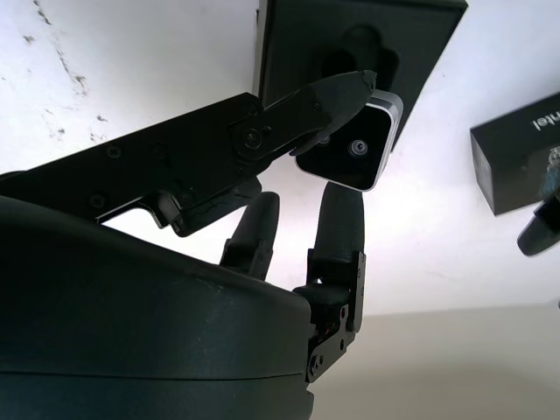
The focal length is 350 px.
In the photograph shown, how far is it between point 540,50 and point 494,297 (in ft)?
2.060

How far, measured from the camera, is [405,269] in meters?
0.518

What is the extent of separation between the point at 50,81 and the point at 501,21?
26.2 centimetres

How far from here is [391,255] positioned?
466mm

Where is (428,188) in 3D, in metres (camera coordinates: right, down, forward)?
(0.138, -0.022, 0.334)

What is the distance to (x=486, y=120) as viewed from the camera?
26.1 cm

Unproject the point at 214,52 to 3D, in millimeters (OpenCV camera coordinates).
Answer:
(-41, -89, 192)

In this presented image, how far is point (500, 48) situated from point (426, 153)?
96 millimetres

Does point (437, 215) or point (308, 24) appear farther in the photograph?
point (437, 215)

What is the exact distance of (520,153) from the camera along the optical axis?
0.241 metres

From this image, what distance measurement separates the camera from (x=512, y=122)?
251mm

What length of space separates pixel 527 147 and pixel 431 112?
70mm

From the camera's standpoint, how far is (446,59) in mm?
212

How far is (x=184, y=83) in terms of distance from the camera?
208 millimetres

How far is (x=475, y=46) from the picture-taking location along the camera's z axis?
207 mm

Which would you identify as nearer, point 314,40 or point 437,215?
point 314,40

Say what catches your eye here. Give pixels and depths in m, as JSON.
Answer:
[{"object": "black lid", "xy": [516, 161], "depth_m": 0.244}]

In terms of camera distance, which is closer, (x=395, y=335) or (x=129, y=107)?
(x=129, y=107)
